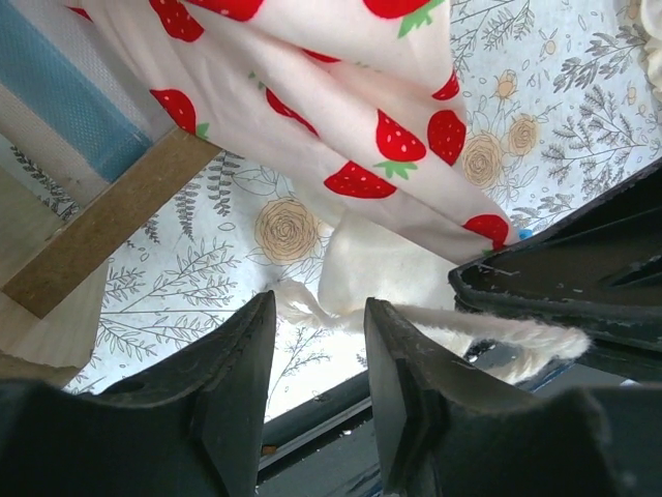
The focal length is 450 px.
<question>When you look at this photo, can you tell me which of the two, point column 508, row 75 or point column 635, row 287, is positioned farther away from the camera that took it?</question>
<answer>point column 508, row 75</answer>
<question>Depth reading at point column 507, row 256 in millimeters?</question>
<answer>123 millimetres</answer>
<question>Which is farther out, point column 189, row 287 or point column 548, row 22?</question>
<answer>point column 548, row 22</answer>
